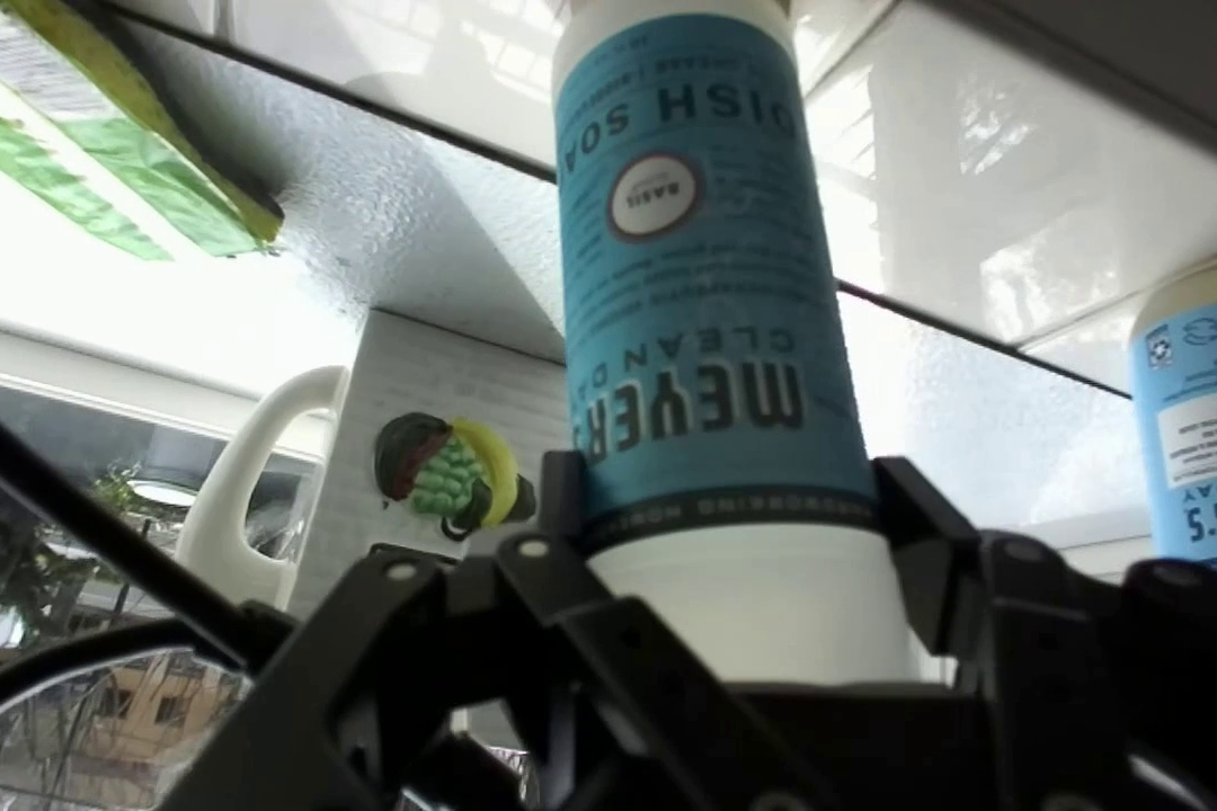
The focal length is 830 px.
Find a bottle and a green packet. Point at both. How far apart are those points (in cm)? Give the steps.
Bottle: at (735, 536), depth: about 13.8 cm
Green packet: at (8, 69), depth: about 22.8 cm
Offset across the image: about 21.5 cm
Depth offset = 22.8 - 13.8 = 9.0 cm
Distance = sqrt(offset across the image^2 + depth offset^2) = sqrt(21.5^2 + 9.0^2) = 23.3 cm
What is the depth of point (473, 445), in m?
0.37
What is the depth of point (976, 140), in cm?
23.5
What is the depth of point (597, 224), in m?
0.17
